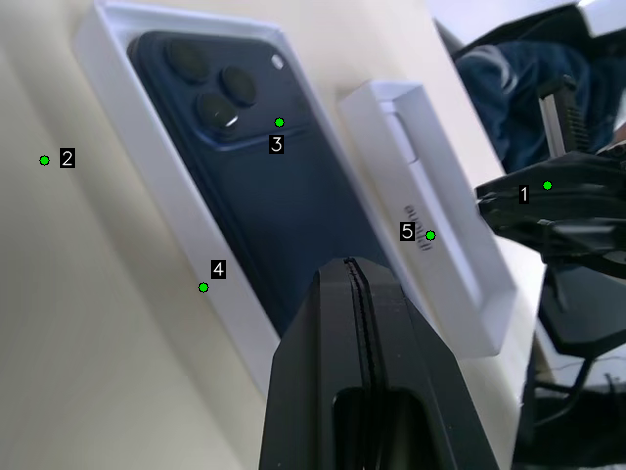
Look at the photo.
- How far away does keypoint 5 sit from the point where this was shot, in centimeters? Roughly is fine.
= 23
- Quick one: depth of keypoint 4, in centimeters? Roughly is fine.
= 12
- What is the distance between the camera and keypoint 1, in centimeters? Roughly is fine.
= 13
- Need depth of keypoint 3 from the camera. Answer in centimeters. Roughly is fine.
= 15
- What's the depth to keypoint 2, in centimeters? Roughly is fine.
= 10
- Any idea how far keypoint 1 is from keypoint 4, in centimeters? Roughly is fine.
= 12
